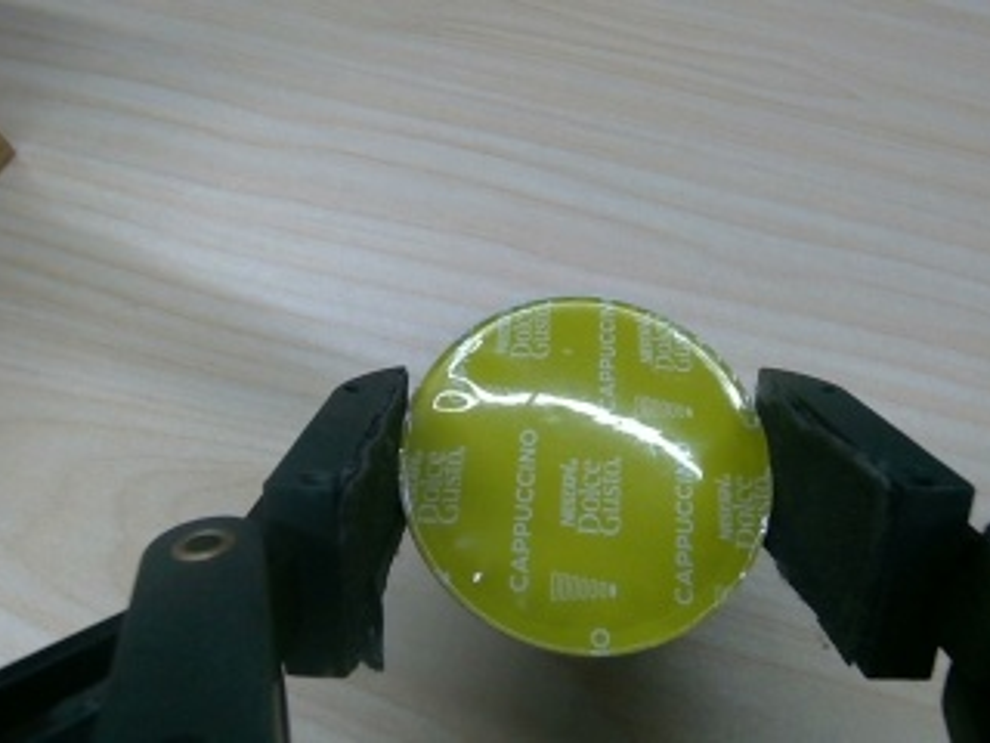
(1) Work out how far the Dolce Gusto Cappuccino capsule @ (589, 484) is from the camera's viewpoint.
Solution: 8 cm.
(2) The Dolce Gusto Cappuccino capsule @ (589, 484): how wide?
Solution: 5 cm.
